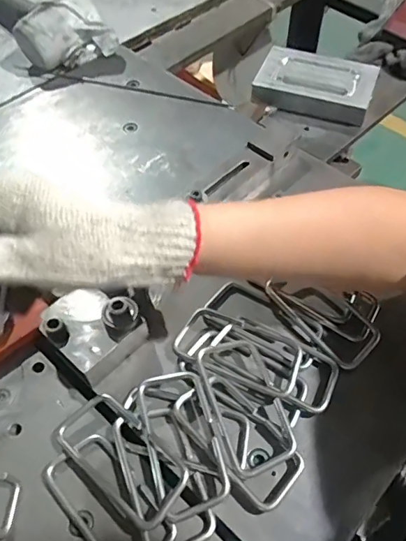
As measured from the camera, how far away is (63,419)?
1.193ft

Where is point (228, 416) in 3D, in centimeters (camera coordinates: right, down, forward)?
(2.0, 11.6, 36.1)

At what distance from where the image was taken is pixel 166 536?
12.28 inches

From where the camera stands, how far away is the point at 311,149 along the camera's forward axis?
543 millimetres

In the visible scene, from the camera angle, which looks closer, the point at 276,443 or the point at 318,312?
the point at 276,443

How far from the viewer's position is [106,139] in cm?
58.2

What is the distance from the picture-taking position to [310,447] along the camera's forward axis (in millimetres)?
347

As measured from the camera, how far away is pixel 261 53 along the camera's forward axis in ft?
2.912

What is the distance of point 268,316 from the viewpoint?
0.415 m

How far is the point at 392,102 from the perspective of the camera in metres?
0.631

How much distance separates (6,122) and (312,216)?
1.461 ft

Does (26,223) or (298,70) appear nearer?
(26,223)

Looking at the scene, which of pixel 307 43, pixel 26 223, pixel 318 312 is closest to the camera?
pixel 26 223

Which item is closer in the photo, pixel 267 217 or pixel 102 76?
pixel 267 217

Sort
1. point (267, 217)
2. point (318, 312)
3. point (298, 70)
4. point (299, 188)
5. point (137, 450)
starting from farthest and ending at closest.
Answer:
point (298, 70) → point (299, 188) → point (318, 312) → point (137, 450) → point (267, 217)

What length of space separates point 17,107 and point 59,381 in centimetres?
39.4

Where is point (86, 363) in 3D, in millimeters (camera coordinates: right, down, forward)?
(-93, 74, 371)

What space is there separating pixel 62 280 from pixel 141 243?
49mm

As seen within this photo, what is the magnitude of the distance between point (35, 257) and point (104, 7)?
717 mm

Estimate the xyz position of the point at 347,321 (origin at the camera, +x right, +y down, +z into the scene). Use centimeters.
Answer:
(12.9, 4.6, 40.8)

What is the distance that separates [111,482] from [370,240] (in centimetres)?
25.4

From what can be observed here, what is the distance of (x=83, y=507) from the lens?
0.325m

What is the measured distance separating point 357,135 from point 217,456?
0.417 meters
